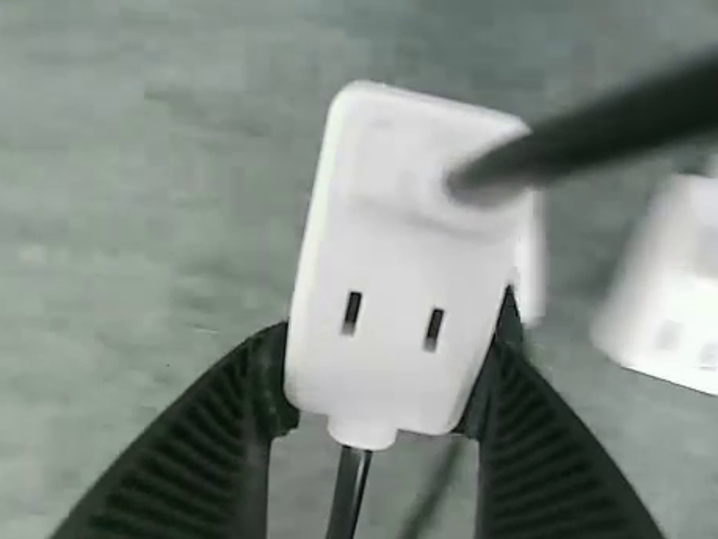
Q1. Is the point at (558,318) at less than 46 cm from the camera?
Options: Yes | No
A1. Yes

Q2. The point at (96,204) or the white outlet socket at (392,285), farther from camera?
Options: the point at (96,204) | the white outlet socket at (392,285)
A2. the point at (96,204)

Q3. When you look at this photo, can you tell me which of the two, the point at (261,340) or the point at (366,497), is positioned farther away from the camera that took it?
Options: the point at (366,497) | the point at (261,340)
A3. the point at (366,497)

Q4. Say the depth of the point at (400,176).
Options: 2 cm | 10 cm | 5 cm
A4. 10 cm

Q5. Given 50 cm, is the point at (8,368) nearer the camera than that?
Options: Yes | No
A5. Yes

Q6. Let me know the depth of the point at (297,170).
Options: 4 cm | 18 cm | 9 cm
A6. 18 cm

